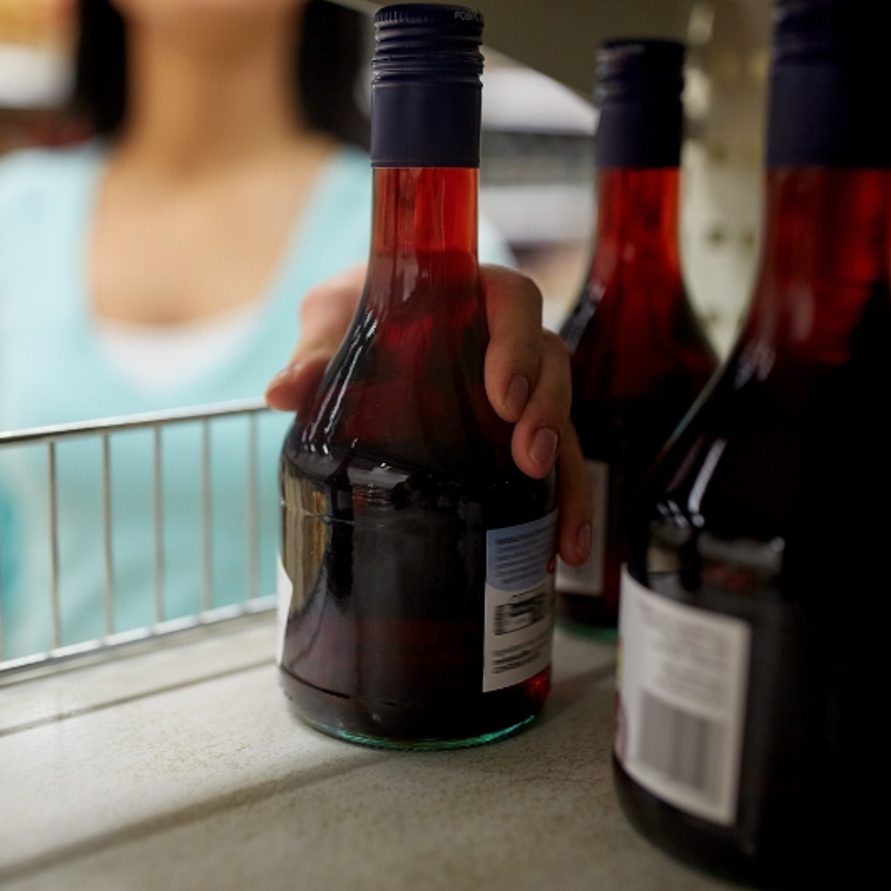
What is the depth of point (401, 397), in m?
0.414
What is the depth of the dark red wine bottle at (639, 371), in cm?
52.3
